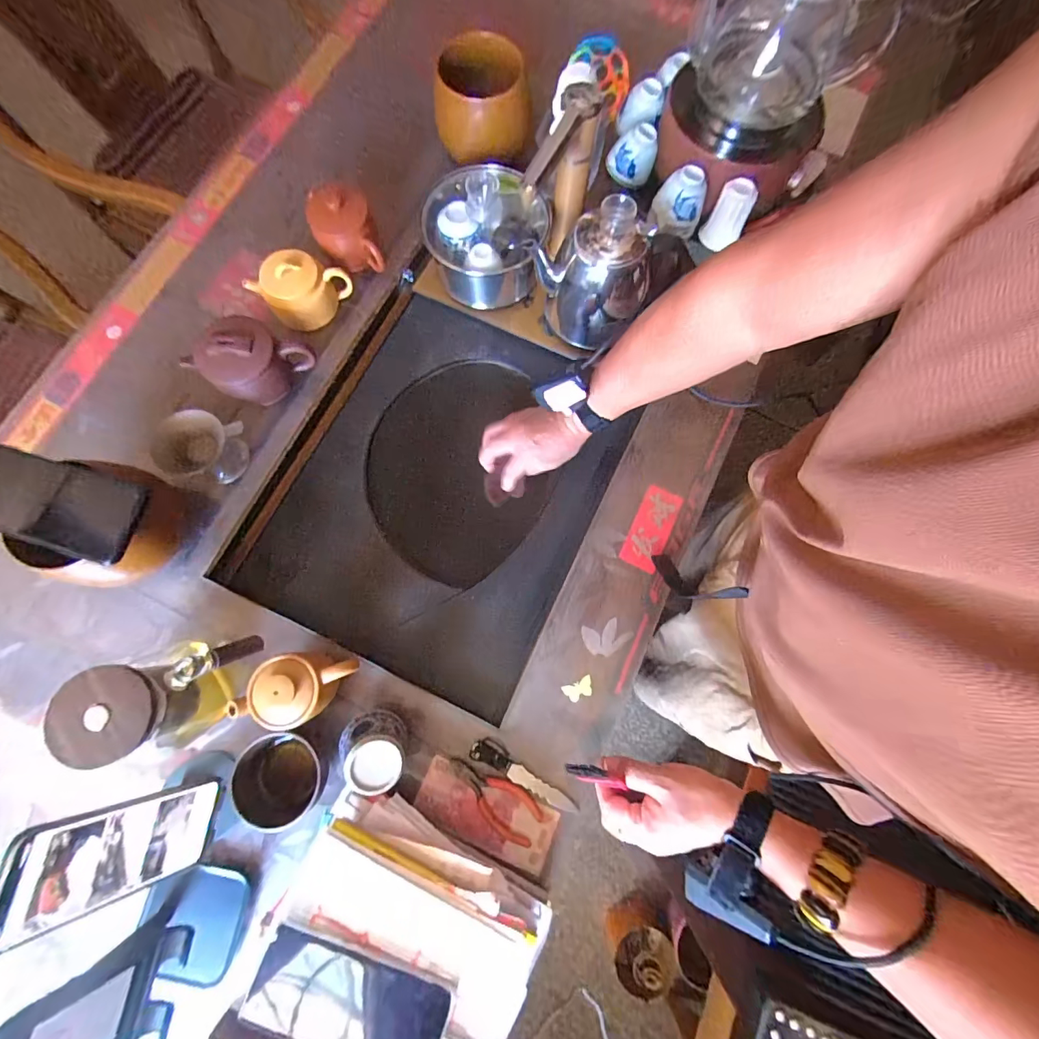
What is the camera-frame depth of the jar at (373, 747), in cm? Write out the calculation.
Edges: (375, 708), (375, 796)
Physical span across the line of sight ≈ 9.1 cm
Apparent span = 796 − 708 = 88 px
Focal length ≈ 440 px
Distance from the camera = focal length × physical span / apparent span = 440 × 9.1 / 88 = 45.5 cm
